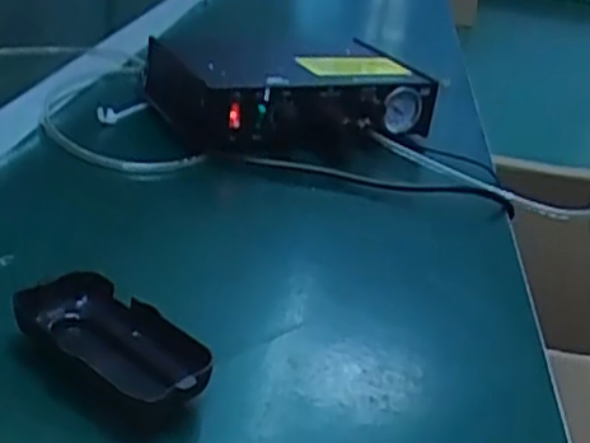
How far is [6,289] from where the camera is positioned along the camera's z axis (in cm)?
46.0

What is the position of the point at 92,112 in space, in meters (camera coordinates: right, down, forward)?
(-0.180, -0.096, 0.701)

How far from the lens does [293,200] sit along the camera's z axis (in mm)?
656

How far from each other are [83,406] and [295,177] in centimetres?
32.0

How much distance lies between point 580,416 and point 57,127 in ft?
1.66

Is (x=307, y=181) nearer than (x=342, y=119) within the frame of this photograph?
Yes

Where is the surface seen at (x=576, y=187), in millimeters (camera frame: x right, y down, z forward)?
(390, -47, 1099)

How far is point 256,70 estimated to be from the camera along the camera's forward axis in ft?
2.55

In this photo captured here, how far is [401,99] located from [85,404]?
1.610 feet

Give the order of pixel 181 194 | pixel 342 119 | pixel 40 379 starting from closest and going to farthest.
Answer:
pixel 40 379 → pixel 181 194 → pixel 342 119

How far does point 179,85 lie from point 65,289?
33.6cm

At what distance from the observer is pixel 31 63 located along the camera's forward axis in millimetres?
846

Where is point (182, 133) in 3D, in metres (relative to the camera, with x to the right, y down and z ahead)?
(-0.100, -0.079, 0.705)

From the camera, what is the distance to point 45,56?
855mm

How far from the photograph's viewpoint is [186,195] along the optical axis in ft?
2.14

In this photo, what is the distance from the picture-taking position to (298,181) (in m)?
0.66

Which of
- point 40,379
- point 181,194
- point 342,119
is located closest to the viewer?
point 40,379

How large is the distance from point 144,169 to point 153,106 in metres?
0.15

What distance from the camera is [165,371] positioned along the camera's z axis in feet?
1.31

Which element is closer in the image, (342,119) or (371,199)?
(371,199)

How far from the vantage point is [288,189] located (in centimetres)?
65.6

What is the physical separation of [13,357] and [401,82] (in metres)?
0.48

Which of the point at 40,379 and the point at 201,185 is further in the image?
the point at 201,185
